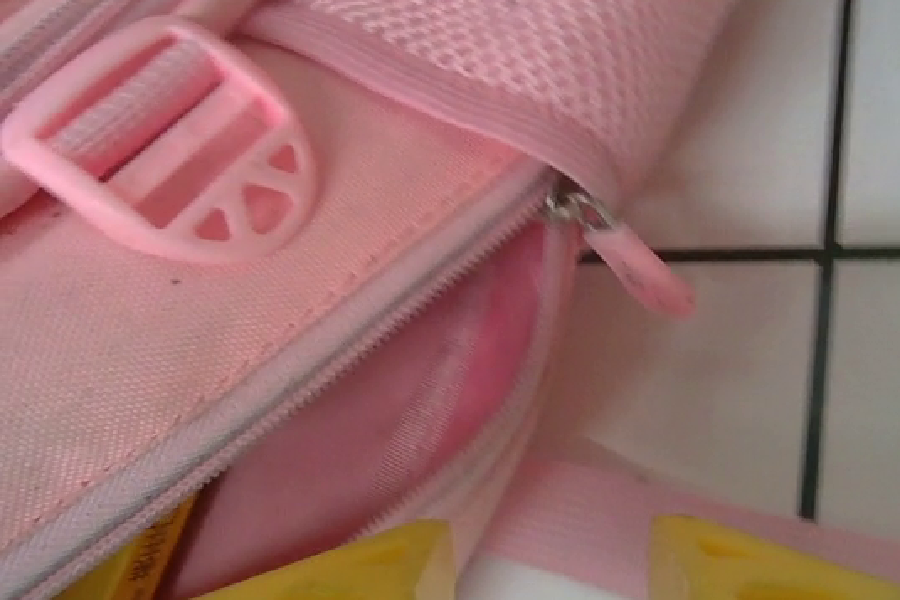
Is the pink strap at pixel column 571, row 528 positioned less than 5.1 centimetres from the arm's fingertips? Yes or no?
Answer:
no
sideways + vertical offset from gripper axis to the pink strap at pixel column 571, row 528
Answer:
right: 0.6 centimetres, down: 4.9 centimetres
